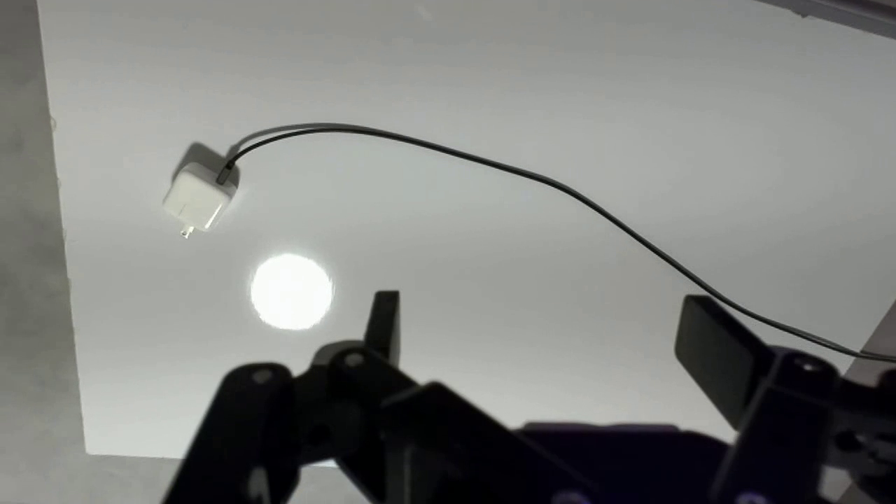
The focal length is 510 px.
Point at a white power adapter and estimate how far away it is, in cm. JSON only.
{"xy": [197, 198], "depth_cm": 42.7}
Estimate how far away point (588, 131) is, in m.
0.471
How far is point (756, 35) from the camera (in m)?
0.449
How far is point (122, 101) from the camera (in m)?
0.418
